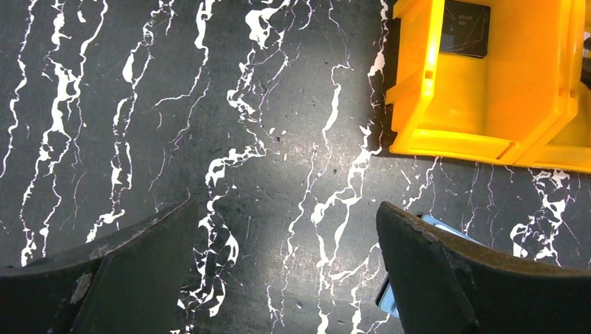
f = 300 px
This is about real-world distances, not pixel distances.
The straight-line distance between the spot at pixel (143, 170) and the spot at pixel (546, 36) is 372 millimetres.
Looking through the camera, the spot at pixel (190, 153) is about 285 millimetres away.
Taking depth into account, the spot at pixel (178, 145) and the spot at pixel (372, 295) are 239 millimetres apart.
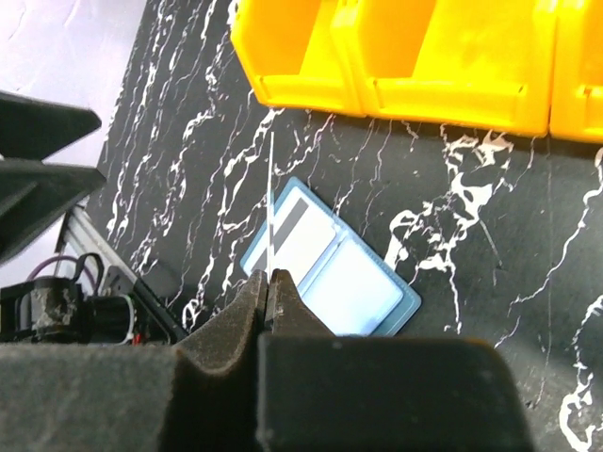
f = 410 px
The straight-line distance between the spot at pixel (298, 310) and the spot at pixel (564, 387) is 198 millimetres.
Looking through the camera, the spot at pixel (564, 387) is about 221 millimetres away.
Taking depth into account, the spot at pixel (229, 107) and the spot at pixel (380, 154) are 212 millimetres apart.
